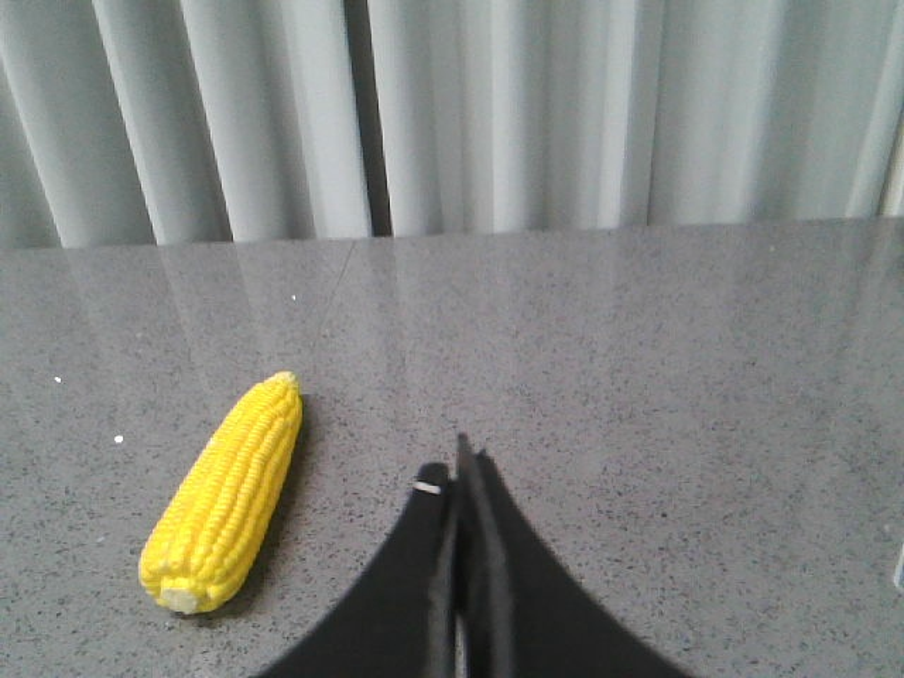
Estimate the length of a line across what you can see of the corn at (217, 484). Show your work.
Actual span ≈ 4.9 cm
Edges: (189, 470), (271, 511)
Apparent span = √((271 − 189)² + (511 − 470)²) = 92 px
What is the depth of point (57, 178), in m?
0.749
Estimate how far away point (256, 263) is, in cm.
72.1
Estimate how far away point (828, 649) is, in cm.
31.4
